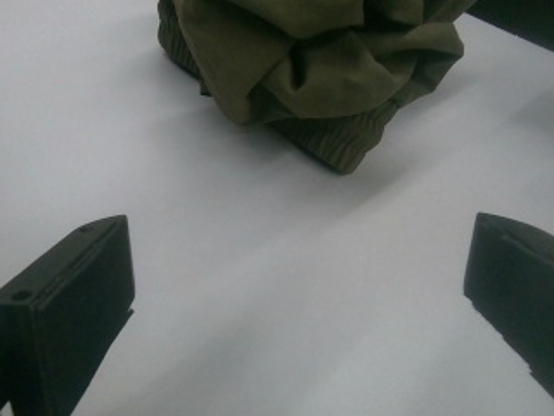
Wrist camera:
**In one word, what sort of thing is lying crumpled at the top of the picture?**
Fabric

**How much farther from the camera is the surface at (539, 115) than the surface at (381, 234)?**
Roughly 0.122 m.

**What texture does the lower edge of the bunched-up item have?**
Ribbed, gathered ridges

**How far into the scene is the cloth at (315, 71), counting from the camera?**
Roughly 0.164 m.

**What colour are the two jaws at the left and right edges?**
Black or very dark grey

